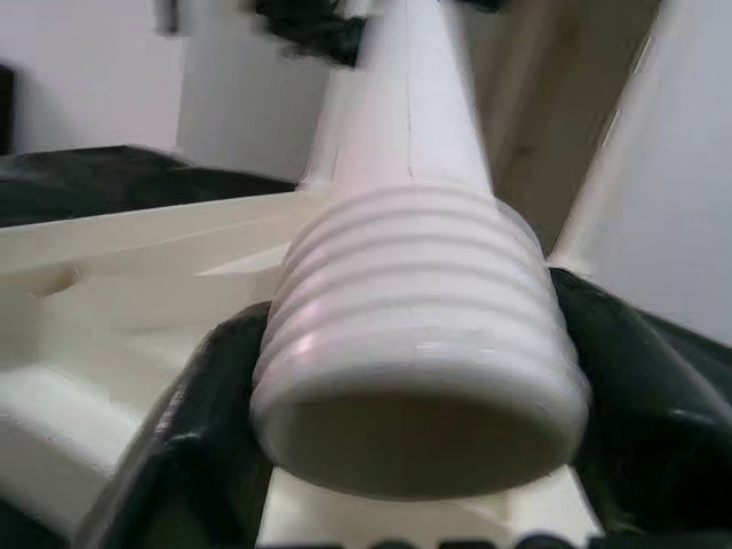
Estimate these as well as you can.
The z-distance from the camera to point column 384, row 167 is 3.2in.
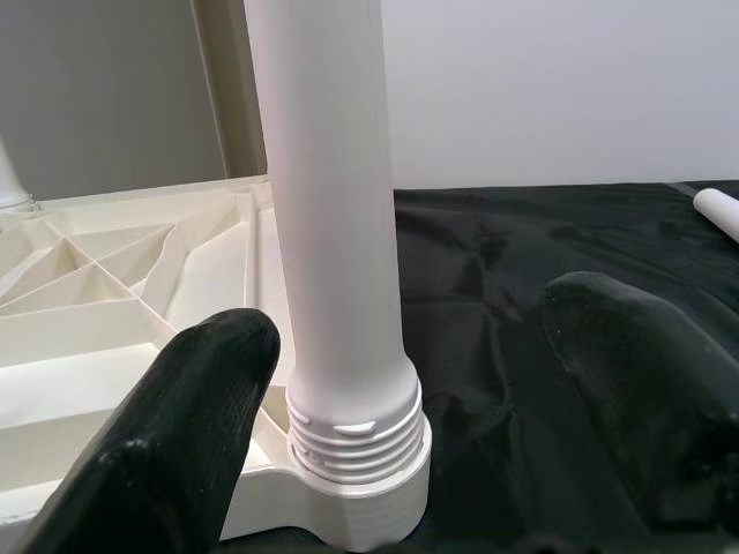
The z-distance from the camera to point column 285, row 532 is 7.3in.
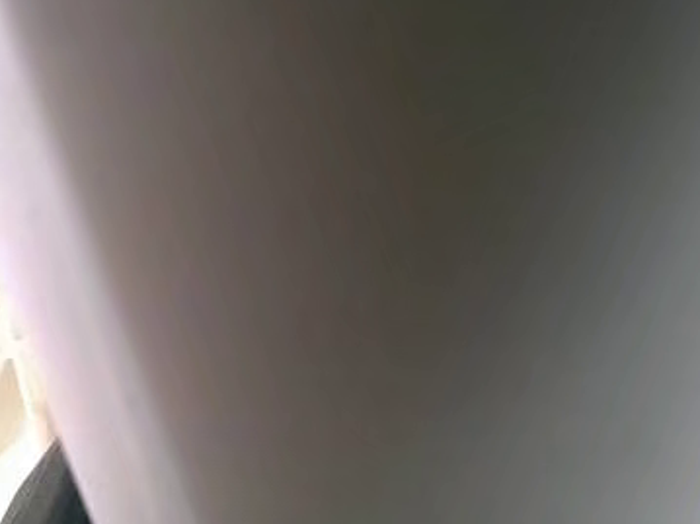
The z-distance from the camera to point column 435, row 219 is 1.8in.
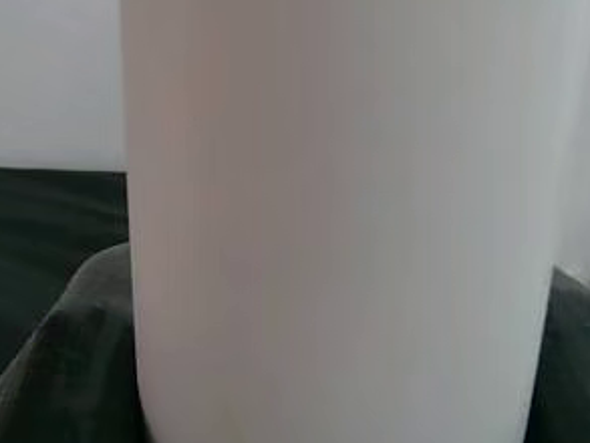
The z-distance from the camera to point column 474, row 341 is 2.3in.
